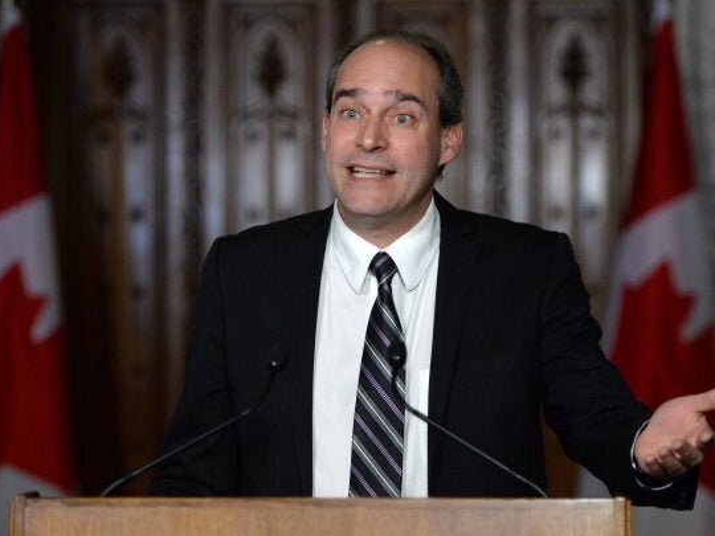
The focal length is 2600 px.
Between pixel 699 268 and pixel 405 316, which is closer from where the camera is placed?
pixel 405 316

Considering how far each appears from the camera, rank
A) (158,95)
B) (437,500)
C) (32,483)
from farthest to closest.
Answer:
(158,95) > (32,483) > (437,500)

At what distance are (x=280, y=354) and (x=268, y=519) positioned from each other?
79cm

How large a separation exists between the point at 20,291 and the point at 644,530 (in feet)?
7.82

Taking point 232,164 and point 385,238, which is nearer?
point 385,238

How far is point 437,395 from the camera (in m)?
5.12

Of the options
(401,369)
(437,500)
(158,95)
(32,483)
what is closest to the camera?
(437,500)

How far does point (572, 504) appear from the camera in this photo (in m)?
3.65

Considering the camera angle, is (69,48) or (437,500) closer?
(437,500)

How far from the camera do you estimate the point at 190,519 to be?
372 cm

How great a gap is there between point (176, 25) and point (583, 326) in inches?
220

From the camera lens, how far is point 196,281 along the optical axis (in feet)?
34.9

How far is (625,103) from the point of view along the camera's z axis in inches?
411

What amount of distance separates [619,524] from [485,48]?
6994mm

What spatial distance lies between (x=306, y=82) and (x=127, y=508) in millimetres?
6954

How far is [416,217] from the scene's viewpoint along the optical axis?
559 centimetres

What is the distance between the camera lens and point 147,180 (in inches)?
419

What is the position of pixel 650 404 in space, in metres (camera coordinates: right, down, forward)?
(1.00, 0.47, 8.89)

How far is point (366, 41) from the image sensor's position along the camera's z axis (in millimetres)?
5547

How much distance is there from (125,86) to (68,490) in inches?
84.9

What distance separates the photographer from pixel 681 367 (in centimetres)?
902

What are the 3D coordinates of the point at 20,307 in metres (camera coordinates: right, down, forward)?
(-1.21, 0.14, 9.36)

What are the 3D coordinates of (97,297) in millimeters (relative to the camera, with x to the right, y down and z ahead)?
(-1069, 120, 10685)
